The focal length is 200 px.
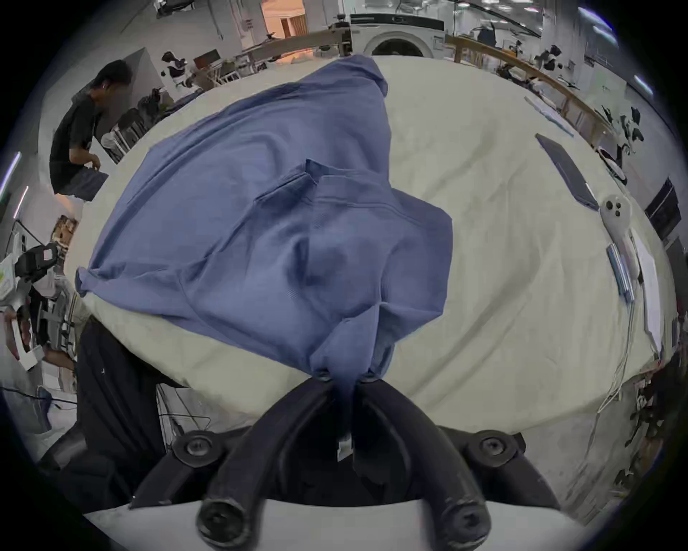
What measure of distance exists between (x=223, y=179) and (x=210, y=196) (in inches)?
0.90

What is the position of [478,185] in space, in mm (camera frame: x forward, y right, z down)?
(161, 134, -89)

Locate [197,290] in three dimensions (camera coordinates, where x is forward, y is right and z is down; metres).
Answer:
(0.132, -0.114, 0.011)

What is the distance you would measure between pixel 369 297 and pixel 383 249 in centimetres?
3.1

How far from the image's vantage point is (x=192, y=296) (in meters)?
0.132

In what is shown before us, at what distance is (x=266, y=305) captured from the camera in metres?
0.122

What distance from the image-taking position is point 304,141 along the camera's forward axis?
18.0 centimetres

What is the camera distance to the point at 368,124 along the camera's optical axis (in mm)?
183

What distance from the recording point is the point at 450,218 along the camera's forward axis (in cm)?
15.0

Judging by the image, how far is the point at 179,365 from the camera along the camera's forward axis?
140mm

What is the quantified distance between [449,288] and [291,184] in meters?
0.148

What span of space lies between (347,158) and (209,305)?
16.8 centimetres

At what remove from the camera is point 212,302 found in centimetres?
12.9

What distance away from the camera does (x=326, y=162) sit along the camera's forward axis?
0.166 meters

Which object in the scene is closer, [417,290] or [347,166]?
[417,290]

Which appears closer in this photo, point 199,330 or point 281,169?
point 199,330

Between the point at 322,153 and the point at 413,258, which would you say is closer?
the point at 413,258

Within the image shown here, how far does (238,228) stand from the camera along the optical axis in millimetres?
147

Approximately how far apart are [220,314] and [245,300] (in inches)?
1.00

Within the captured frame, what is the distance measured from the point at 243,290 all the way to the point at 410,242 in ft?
0.383

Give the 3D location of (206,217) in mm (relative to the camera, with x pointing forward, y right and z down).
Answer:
(165, -133, -57)
